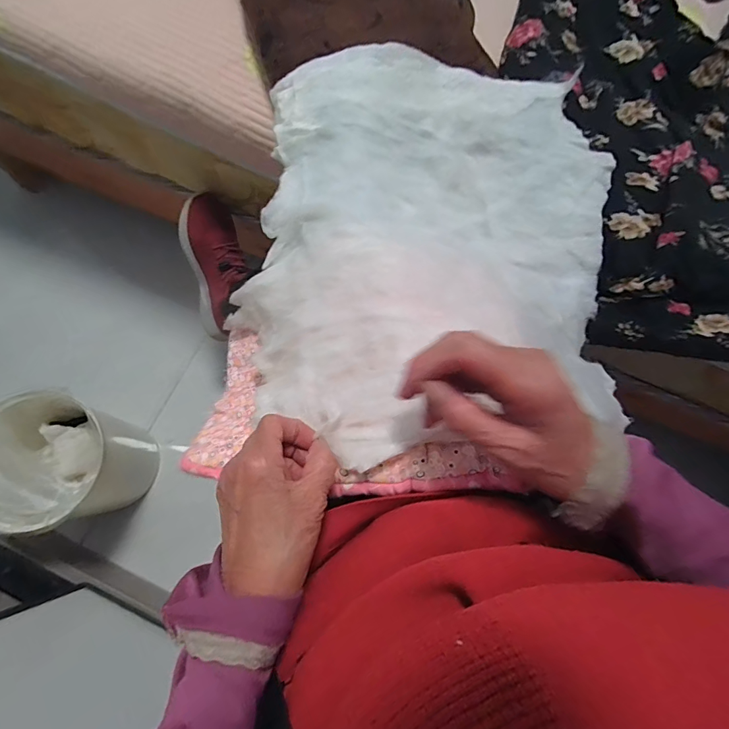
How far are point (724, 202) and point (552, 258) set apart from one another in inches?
8.22

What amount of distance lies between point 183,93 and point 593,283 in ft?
1.701

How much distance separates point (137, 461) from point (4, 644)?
337mm

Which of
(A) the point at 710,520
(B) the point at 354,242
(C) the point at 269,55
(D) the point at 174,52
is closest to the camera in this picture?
(A) the point at 710,520

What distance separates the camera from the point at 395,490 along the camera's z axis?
0.295 m

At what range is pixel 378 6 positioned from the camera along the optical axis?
44.7 centimetres

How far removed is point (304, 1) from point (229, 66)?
4.59 inches

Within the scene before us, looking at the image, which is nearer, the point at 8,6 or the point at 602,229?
the point at 602,229

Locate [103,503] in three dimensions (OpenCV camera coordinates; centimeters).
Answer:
(-44.9, 24.0, 73.0)

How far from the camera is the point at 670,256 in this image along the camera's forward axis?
438 mm

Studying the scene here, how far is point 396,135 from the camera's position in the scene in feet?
1.352

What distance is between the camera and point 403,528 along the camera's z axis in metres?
0.257

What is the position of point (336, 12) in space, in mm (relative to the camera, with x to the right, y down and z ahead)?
(-29, -367, 441)

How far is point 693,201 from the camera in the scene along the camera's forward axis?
1.486ft

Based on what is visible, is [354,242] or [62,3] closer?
[354,242]

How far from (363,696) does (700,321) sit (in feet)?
1.581

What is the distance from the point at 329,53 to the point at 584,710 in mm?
524

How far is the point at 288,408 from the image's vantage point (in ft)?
1.095

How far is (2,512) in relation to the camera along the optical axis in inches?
25.25

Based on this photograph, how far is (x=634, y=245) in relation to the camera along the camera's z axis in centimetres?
44.4

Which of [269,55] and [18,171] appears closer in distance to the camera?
[269,55]

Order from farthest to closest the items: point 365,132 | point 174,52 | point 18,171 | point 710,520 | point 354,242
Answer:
point 18,171 → point 174,52 → point 365,132 → point 354,242 → point 710,520

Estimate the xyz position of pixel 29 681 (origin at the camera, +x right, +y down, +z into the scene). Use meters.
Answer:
(-0.397, 0.375, 0.502)
